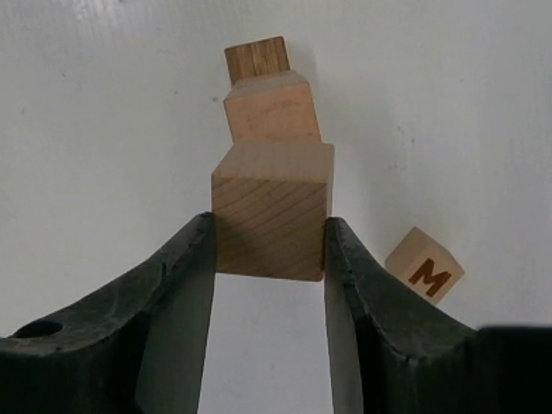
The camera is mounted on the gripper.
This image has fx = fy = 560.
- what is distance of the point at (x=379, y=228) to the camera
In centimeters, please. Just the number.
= 34.2
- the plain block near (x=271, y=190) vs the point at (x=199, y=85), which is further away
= point at (x=199, y=85)
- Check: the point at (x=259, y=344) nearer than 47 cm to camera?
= Yes
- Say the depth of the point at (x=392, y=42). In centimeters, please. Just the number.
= 30.6
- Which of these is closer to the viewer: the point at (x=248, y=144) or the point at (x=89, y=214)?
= point at (x=248, y=144)
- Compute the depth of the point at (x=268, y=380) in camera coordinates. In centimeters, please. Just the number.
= 37.6
